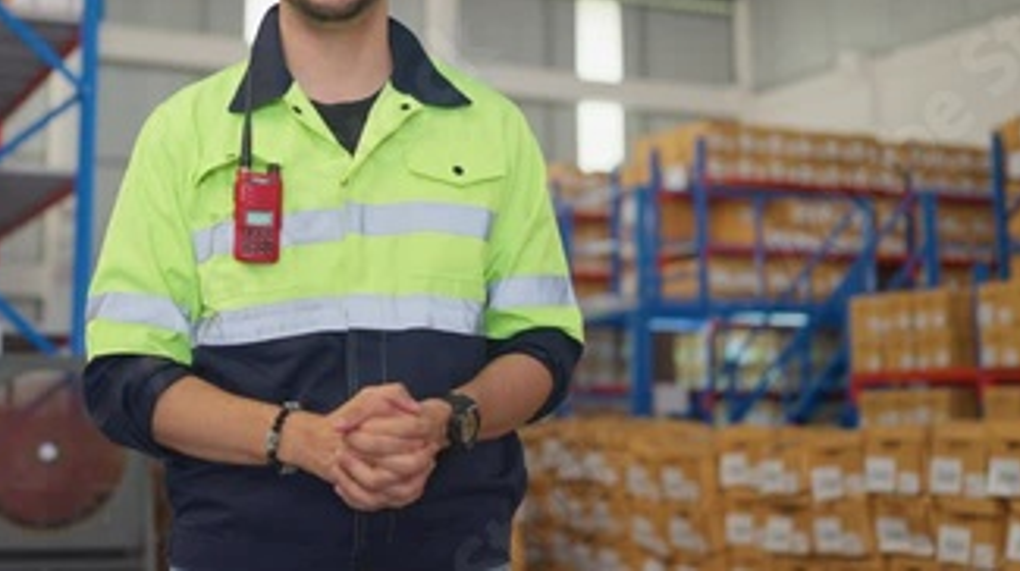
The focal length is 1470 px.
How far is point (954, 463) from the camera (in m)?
6.969
